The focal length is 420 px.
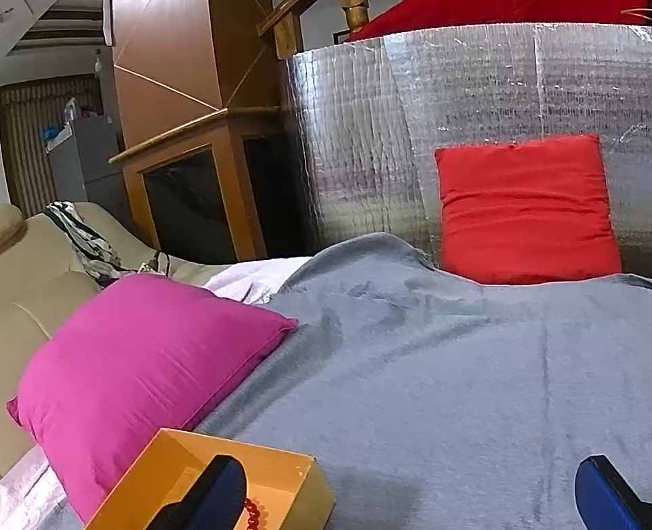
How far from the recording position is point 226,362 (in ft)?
1.745

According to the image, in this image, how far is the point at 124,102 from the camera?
42.40 inches

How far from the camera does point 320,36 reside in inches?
153.86

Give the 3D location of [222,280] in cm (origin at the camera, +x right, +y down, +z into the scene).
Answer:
(-21.8, 2.7, 86.7)

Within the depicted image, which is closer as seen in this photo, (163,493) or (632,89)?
(163,493)

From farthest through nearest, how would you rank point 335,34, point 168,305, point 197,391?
1. point 335,34
2. point 168,305
3. point 197,391

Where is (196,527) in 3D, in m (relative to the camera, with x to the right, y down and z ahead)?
(-0.033, 0.058, 0.081)

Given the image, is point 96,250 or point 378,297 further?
point 96,250

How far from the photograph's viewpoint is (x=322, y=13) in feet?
12.481

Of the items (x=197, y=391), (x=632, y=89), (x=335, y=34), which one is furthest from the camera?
(x=335, y=34)

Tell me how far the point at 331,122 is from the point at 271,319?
0.677 m

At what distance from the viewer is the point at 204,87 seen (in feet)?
3.206

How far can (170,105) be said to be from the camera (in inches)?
40.33

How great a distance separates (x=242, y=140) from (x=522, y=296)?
0.758m

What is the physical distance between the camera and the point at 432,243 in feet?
3.623

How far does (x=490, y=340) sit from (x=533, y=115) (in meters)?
0.660

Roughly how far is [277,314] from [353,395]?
0.187 meters

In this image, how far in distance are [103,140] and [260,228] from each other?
12.711 ft

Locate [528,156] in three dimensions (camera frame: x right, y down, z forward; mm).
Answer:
(458, -274, 887)

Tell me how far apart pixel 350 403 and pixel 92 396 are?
0.326 metres

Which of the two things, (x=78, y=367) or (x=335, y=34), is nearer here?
(x=78, y=367)

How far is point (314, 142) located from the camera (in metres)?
1.131

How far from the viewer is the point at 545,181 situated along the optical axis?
2.775ft
